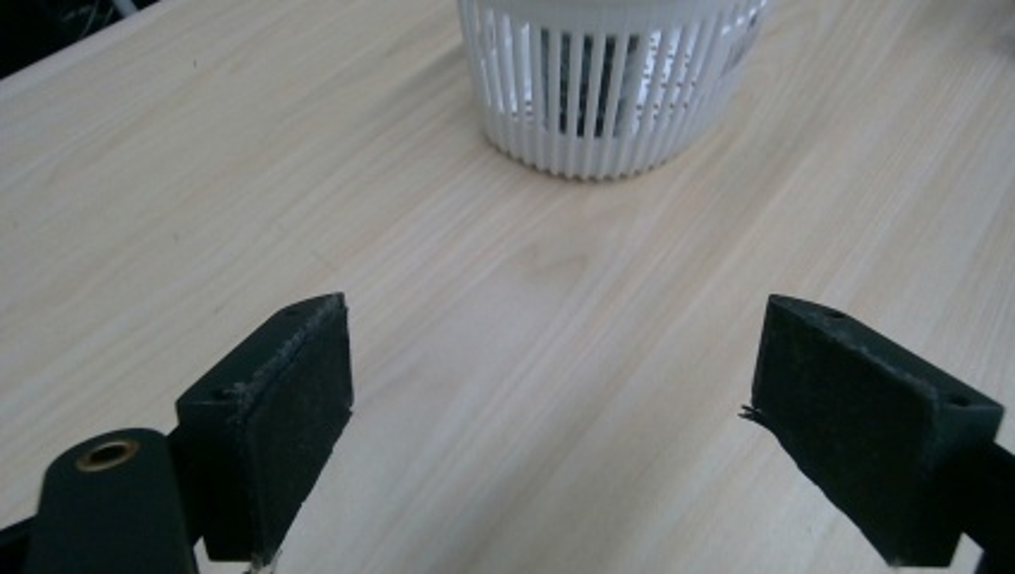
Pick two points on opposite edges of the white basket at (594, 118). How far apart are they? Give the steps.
Physical size ≈ 11.6 cm
Opposite edges: (475, 89), (731, 89)
Size in pixels = 731 − 475 = 256 px
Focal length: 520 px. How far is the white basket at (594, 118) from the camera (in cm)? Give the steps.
Distance from the camera = focal length × physical size ÷ size in pixels = 520 × 11.6 ÷ 256 = 23.6 cm
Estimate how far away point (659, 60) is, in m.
0.194
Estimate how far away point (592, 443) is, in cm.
19.3
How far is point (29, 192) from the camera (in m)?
0.274
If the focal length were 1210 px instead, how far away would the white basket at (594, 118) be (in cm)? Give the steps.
Distance from the camera = focal length × physical size ÷ size in pixels = 1210 × 11.6 ÷ 256 = 54.8 cm
